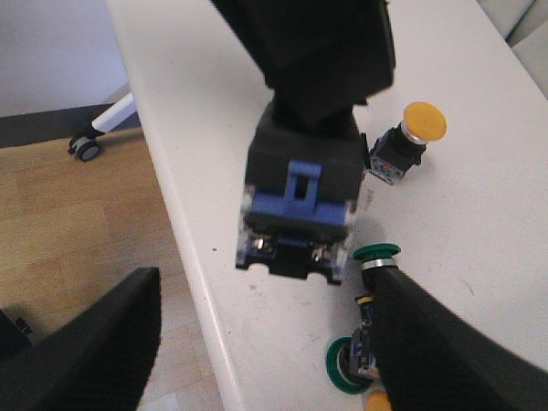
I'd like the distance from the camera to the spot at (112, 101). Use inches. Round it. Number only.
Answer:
45
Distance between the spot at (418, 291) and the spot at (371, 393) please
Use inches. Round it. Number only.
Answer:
10
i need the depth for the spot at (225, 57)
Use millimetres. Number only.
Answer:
415
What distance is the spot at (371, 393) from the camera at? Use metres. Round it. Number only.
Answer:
0.33
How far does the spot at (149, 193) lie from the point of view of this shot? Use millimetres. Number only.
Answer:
1125
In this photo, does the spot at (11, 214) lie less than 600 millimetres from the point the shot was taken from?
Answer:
No
